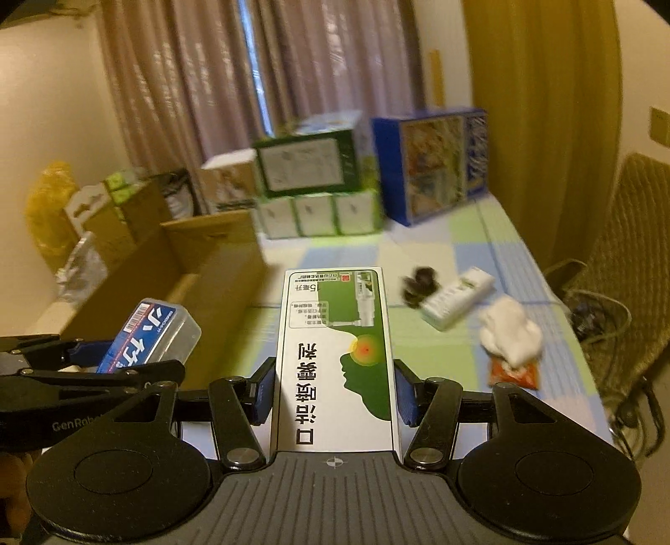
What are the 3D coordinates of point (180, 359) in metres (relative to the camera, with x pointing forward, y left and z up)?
(0.193, 0.103, -0.047)

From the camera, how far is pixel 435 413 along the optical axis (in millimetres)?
76

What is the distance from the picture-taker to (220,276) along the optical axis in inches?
16.69

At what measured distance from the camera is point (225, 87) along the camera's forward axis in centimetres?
135.3

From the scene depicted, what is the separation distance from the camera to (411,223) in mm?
640

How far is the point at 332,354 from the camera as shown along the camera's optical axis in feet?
0.434

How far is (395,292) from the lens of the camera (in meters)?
0.492

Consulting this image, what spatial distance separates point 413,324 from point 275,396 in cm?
34.1

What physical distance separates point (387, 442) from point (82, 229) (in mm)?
1678

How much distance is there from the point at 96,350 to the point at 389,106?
1.607 metres

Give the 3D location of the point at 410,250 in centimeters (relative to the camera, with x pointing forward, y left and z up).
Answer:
(57.5, -14.7, 7.6)

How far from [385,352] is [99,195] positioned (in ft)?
5.946

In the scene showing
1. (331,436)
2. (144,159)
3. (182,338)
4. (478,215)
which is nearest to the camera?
(331,436)

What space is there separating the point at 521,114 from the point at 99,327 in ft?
3.348

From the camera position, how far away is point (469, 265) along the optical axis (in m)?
0.514

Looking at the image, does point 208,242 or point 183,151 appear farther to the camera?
point 183,151

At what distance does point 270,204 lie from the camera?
636 mm

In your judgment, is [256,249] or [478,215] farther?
[478,215]

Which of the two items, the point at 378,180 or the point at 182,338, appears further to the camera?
the point at 378,180

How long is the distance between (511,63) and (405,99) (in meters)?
0.877

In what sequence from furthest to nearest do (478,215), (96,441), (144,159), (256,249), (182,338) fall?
(144,159) > (478,215) > (256,249) > (182,338) > (96,441)

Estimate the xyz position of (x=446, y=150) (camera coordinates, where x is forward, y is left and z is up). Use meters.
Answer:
(0.586, -0.242, 0.296)

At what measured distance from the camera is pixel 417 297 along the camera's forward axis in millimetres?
446
